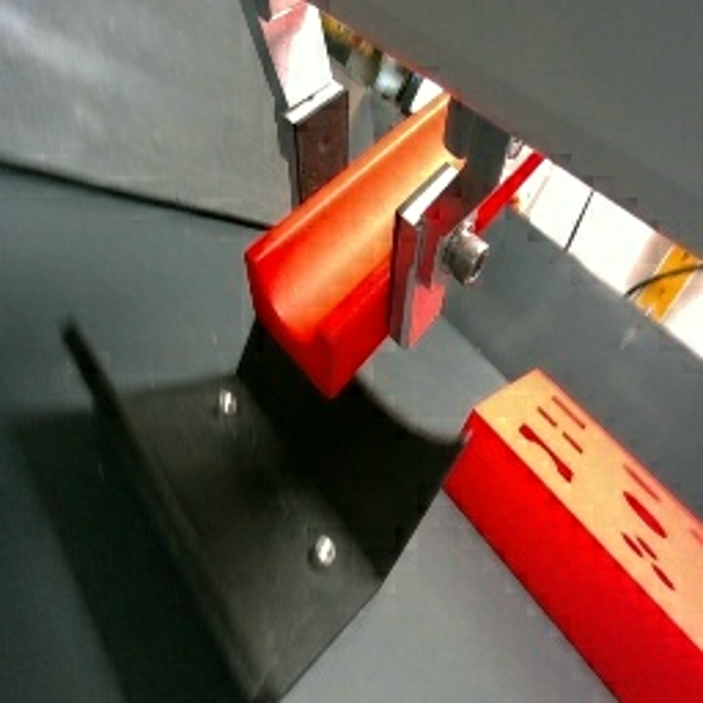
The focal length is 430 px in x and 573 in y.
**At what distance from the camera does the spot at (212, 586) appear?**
4.7 inches.

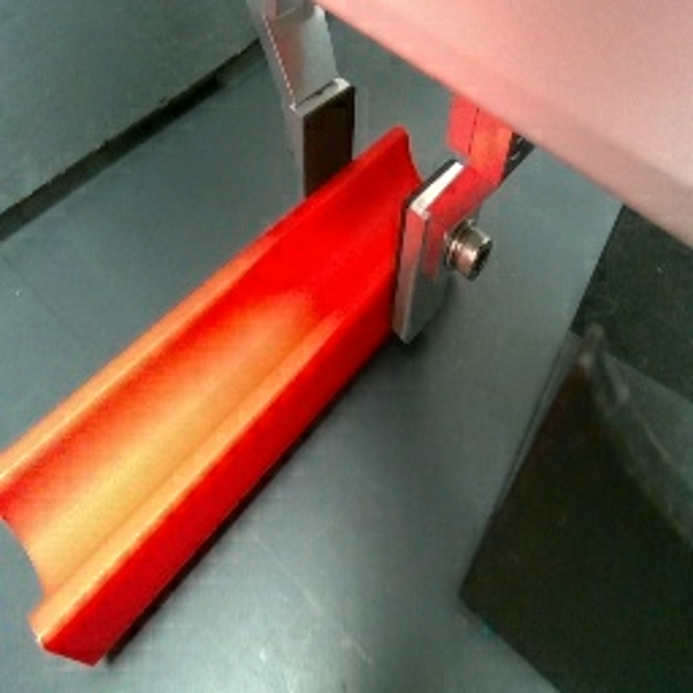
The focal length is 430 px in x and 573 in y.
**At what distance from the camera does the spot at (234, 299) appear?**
4.7 inches.

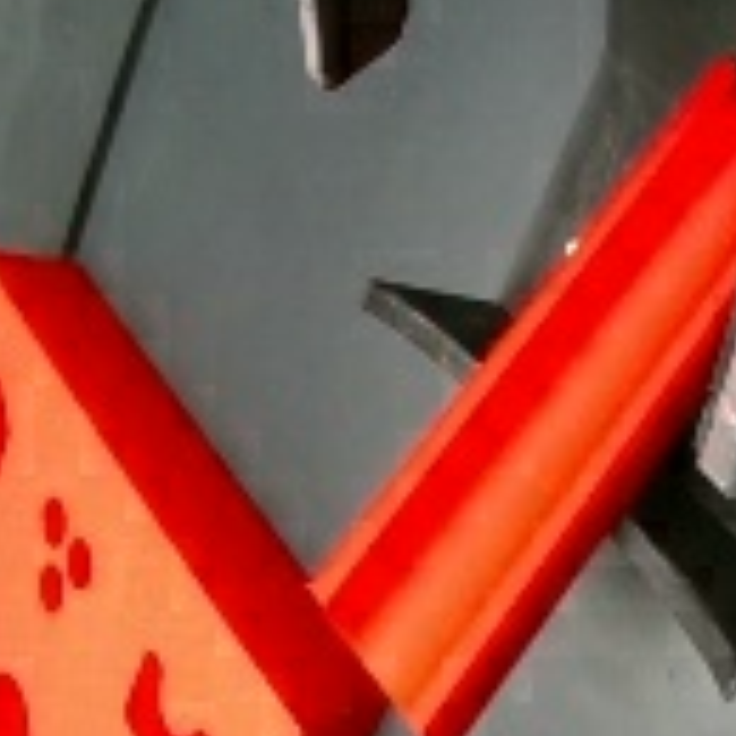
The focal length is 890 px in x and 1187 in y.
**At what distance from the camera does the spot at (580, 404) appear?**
8.4 inches.

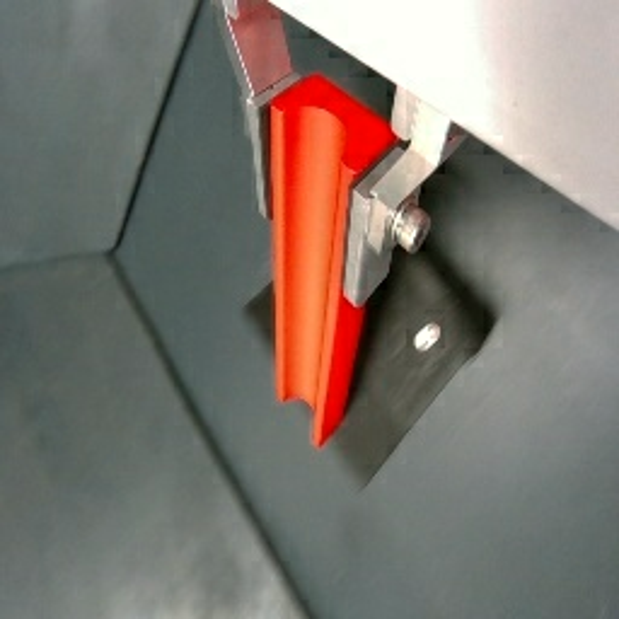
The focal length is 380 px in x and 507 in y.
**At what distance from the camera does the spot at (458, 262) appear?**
8.7 inches.

